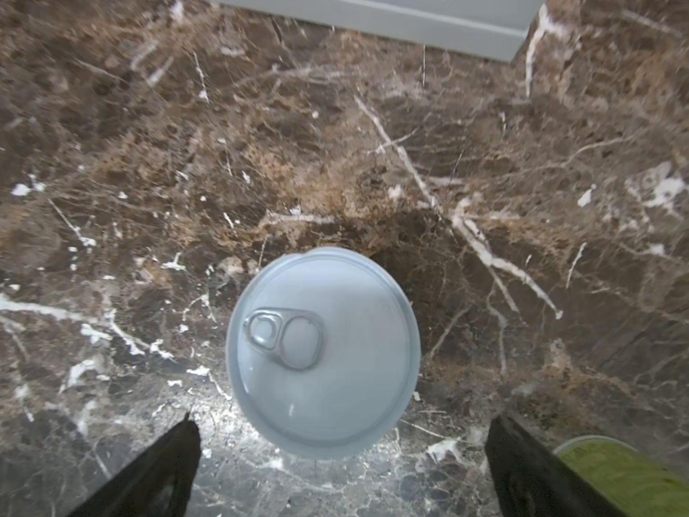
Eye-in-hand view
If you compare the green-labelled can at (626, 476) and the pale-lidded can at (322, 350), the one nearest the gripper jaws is the pale-lidded can.
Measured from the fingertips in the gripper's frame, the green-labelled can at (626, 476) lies 130 mm right, 55 mm down and 18 mm forward.
